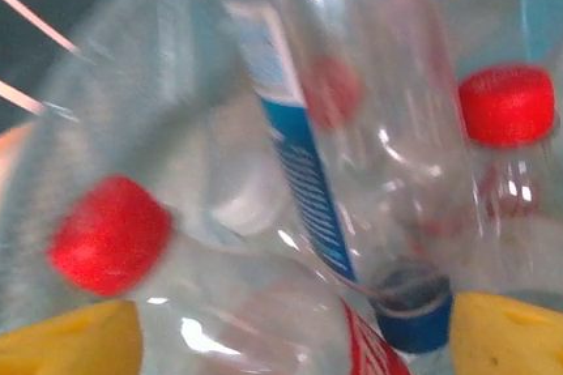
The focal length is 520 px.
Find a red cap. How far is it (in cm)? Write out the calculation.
Location: (112, 238)
Edges: (73, 283), (148, 194)
Apparent size = sqrt((148 - 73)^2 + (283 - 194)^2) = 116 px
Physical size ≈ 2.8 cm
Depth = focal length * physical size / apparent size = 520 * 2.8 / 116 = 12.6 cm
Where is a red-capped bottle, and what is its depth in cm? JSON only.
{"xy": [510, 96], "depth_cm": 16.3}
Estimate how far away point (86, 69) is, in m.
0.144
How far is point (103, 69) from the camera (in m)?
0.145
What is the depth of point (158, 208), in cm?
14.1
